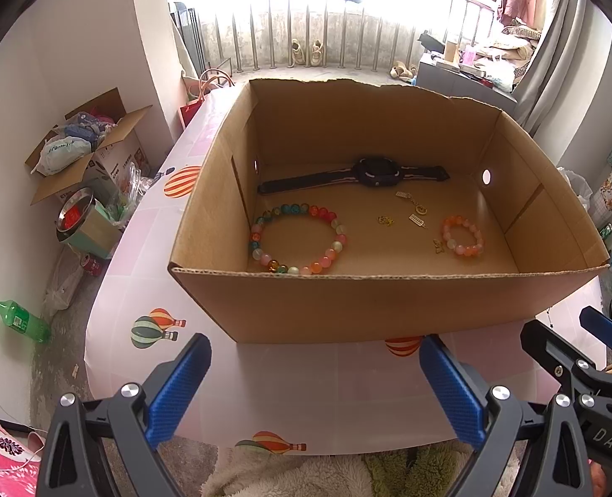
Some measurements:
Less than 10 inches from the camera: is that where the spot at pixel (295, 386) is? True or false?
True.
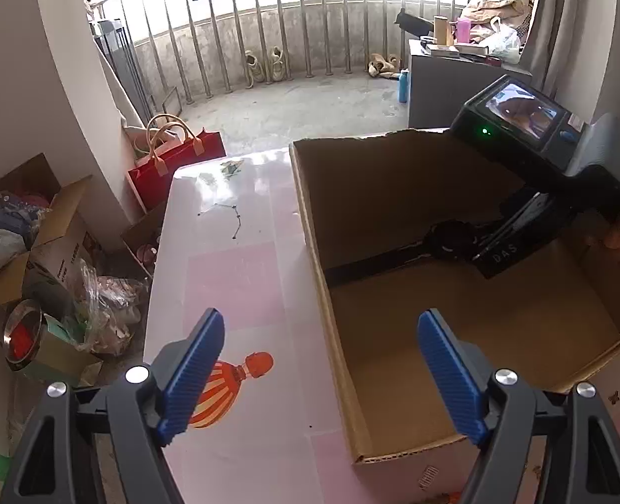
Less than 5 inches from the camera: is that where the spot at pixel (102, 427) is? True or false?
True.
